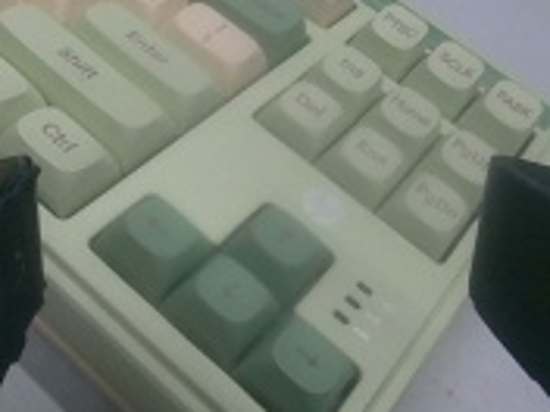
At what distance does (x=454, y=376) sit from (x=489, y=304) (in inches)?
3.31

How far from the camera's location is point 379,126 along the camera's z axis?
178mm

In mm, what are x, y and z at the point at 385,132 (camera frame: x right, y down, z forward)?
(28, -19, 177)

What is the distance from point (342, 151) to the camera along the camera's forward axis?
168 mm

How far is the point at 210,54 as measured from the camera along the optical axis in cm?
17.2

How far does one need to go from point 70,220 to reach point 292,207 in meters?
0.051

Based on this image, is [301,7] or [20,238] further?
[301,7]

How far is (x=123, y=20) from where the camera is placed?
168 mm

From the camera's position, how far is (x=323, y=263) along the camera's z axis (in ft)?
0.493

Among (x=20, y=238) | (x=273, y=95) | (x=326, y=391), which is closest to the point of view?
(x=20, y=238)

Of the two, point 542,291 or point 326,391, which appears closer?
point 542,291

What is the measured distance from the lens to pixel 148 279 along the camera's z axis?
13.2 cm

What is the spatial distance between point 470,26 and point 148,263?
0.215 metres

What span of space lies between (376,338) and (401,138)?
0.055m

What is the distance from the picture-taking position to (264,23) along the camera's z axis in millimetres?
183

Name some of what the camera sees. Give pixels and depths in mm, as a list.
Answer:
- dark green arrow keys (223,282): 133 mm

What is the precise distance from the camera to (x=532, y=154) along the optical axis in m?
0.199

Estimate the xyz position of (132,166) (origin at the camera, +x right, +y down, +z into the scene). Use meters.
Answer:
(-0.032, -0.009, 0.150)
